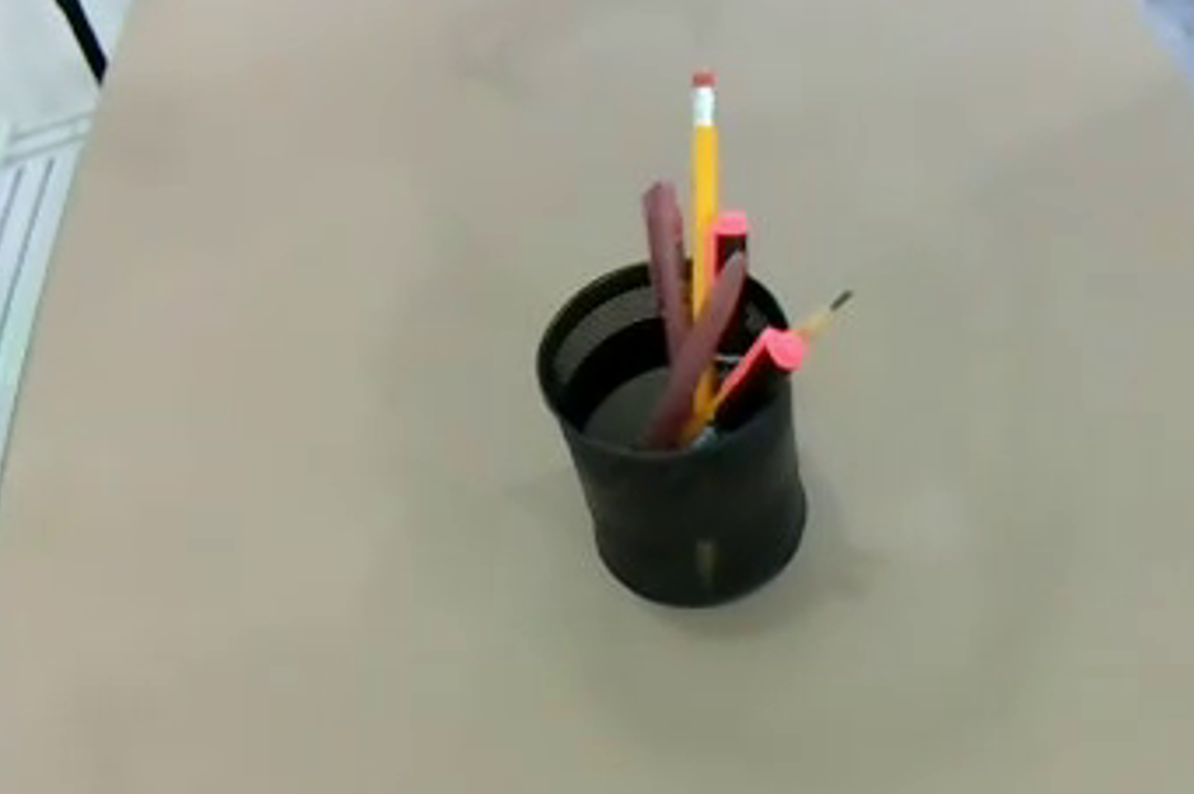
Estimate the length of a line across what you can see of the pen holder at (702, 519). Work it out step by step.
True size ~ 12.2 cm
Edge pixels: (625, 272), (738, 595)
Size in the image = sqrt((738 - 625)**2 + (595 - 272)**2) = 342 px
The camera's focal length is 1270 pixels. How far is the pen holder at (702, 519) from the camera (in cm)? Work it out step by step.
Distance from the camera = focal length * true size / size in the image = 1270 * 12.2 / 342 = 45.3 cm
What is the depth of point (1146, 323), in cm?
51.8
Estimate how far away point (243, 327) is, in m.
0.56
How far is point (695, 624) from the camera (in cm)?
46.6
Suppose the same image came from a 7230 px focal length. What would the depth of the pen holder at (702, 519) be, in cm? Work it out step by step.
Distance from the camera = focal length * true size / size in the image = 7230 * 12.2 / 342 = 257.9 cm
